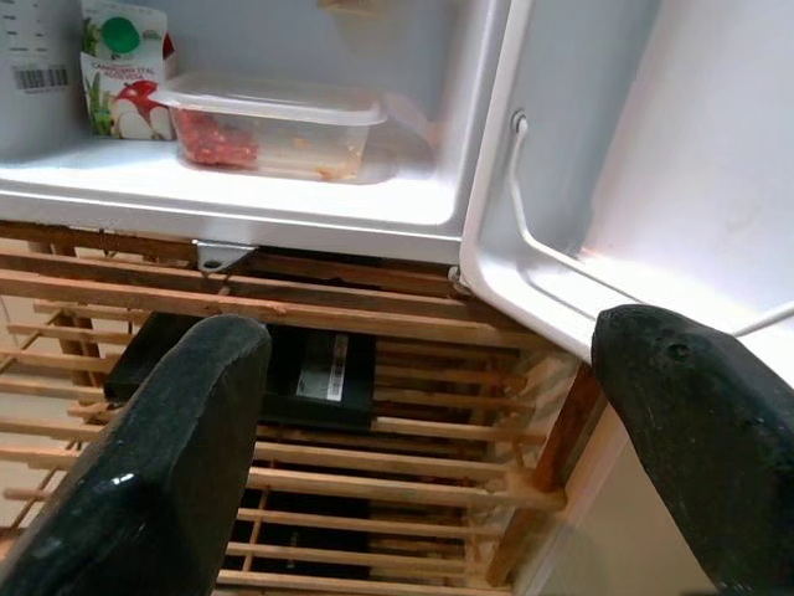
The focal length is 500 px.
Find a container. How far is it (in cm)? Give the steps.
Pixel: (268, 127)
Edge pixels: (173, 116), (367, 137)
Apparent size = √((367 - 173)² + (137 - 116)²) = 195 px
Physical size ≈ 15.5 cm
Depth = focal length × physical size / apparent size = 500 × 15.5 / 195 = 39.7 cm
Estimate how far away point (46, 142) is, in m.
0.413
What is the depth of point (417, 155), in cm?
50.1
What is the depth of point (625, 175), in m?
0.245
